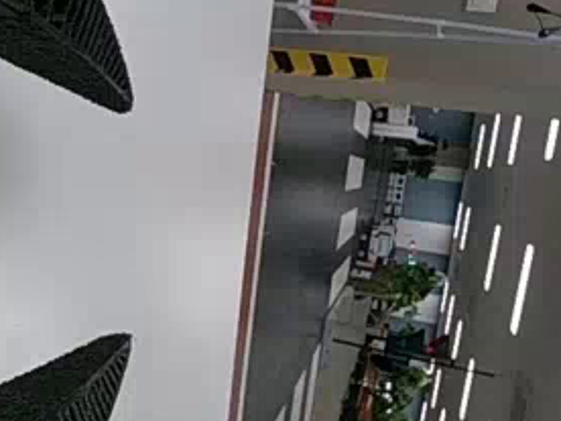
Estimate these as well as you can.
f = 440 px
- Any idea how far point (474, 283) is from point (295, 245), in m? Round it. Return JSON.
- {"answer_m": 6.2}
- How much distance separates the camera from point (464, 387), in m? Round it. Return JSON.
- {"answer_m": 7.8}
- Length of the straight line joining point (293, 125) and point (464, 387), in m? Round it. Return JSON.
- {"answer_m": 6.6}
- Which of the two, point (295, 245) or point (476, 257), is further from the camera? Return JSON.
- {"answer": "point (476, 257)"}
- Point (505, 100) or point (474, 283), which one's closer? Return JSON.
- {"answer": "point (505, 100)"}
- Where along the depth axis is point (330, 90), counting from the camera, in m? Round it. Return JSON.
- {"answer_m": 2.5}
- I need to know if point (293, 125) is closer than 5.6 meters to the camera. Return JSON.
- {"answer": true}
